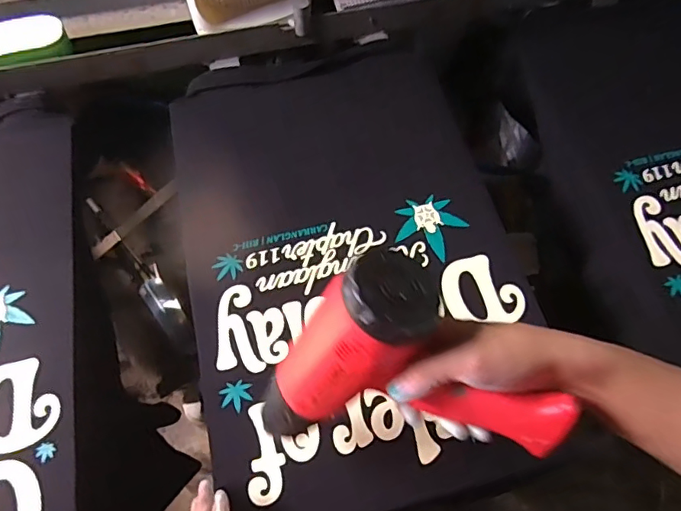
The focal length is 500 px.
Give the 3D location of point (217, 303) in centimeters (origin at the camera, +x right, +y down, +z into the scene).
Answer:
(-14.9, 5.9, 61.2)

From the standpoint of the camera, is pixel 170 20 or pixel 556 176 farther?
pixel 170 20

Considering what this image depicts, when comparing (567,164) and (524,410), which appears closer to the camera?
(524,410)

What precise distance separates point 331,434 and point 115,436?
0.953 ft

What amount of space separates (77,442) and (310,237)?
13.88 inches

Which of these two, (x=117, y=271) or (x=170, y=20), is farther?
(x=117, y=271)

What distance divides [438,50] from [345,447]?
1.289 m

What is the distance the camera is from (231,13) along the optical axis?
0.832 metres

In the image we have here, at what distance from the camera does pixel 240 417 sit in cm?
54.7

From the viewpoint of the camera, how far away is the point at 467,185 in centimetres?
69.0

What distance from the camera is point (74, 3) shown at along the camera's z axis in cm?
88.7

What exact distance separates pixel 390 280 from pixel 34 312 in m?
0.500

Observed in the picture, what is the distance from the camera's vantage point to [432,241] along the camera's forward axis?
0.649m

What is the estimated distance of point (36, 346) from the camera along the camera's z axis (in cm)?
60.0

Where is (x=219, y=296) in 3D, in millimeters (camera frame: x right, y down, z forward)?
(-148, 51, 617)

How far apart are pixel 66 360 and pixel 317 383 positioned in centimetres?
37.5

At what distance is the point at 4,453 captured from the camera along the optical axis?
21.35 inches

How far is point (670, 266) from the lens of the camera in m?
0.629

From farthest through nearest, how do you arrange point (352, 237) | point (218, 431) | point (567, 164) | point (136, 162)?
point (136, 162) → point (567, 164) → point (352, 237) → point (218, 431)

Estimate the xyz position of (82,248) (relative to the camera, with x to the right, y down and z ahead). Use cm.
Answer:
(-35.3, -0.9, 69.8)

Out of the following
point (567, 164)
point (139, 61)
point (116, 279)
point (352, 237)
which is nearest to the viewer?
point (352, 237)

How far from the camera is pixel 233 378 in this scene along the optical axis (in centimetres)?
56.9

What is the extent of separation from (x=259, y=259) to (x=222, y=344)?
11.7 cm
